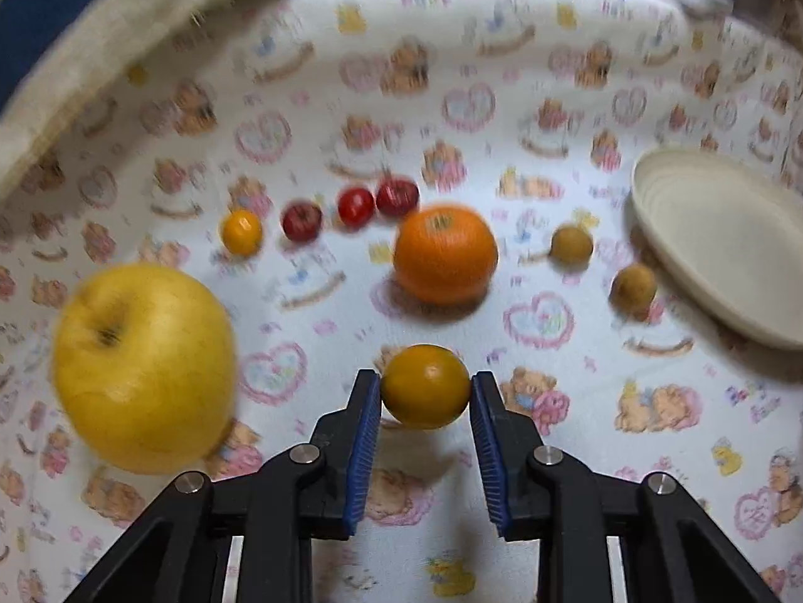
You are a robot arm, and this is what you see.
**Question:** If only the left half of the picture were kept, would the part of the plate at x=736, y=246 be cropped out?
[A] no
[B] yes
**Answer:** B

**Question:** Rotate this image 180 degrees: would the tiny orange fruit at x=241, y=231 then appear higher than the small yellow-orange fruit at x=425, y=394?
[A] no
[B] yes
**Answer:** A

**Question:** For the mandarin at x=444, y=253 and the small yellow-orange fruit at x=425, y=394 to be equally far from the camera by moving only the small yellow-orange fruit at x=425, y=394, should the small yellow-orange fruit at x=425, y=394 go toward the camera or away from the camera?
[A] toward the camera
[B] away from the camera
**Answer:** B

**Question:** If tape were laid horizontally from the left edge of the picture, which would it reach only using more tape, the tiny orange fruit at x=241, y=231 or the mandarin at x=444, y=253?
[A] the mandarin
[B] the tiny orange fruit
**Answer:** A

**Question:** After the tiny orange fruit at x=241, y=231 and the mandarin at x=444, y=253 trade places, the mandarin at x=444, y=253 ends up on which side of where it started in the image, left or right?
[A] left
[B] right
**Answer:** A

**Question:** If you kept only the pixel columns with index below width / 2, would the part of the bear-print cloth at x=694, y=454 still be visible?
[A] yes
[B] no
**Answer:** B

